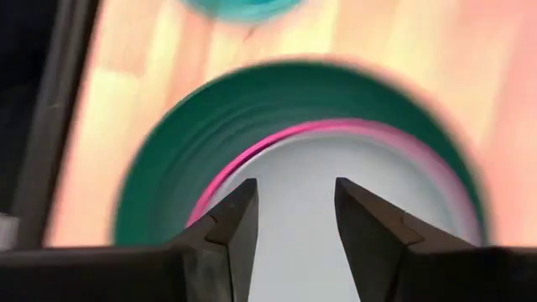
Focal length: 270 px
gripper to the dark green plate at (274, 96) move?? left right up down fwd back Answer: 0.7 centimeters left; 2.8 centimeters up; 7.8 centimeters forward
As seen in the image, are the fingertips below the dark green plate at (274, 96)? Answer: yes
